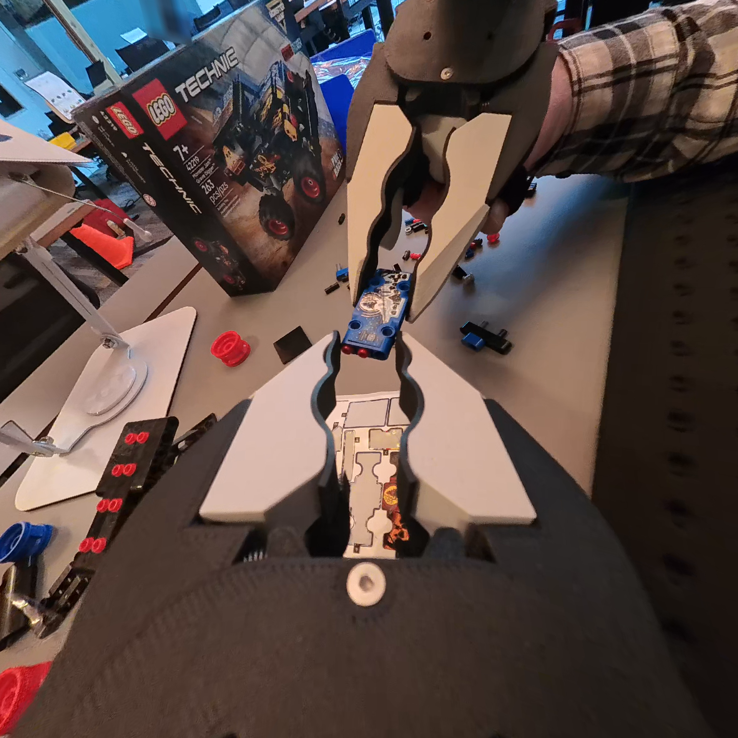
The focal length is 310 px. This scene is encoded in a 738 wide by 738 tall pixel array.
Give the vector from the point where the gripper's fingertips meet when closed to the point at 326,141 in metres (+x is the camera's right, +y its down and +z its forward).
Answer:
(-0.058, -0.290, 0.264)

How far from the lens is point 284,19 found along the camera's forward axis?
1.089 feet

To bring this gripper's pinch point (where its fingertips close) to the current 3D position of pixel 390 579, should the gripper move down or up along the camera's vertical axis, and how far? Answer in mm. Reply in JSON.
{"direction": "down", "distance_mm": 49}

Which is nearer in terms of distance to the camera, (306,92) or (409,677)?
(409,677)

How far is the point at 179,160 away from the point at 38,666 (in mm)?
368

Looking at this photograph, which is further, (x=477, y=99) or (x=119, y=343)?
(x=119, y=343)

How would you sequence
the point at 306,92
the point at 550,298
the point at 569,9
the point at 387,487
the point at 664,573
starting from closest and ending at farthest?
the point at 664,573, the point at 387,487, the point at 550,298, the point at 306,92, the point at 569,9

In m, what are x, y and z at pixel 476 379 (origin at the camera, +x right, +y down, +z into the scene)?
(0.074, 0.007, 0.213)

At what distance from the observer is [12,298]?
0.978 meters

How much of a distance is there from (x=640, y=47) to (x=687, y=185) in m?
0.098

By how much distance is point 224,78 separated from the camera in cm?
27.9

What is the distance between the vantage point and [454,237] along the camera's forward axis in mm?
146

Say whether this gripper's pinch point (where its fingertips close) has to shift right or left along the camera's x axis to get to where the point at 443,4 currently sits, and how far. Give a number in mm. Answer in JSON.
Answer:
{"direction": "right", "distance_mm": 35}

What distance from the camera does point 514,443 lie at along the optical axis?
0.079 meters

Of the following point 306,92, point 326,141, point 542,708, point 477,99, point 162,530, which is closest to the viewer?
point 542,708

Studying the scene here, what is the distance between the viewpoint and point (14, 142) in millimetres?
260

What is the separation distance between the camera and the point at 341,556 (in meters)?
0.176

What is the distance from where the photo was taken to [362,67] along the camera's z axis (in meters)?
0.462

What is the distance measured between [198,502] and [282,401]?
0.115ft

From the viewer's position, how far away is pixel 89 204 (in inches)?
49.51

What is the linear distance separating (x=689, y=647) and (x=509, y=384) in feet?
0.428

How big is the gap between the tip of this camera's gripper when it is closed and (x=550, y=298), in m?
0.158

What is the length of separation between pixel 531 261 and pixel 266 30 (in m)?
0.352

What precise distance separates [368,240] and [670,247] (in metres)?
0.196

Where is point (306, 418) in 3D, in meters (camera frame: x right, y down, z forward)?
(-0.018, 0.014, 0.087)

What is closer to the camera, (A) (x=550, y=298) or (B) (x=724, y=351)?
(B) (x=724, y=351)

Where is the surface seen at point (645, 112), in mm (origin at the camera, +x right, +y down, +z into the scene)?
(168, -155, 188)
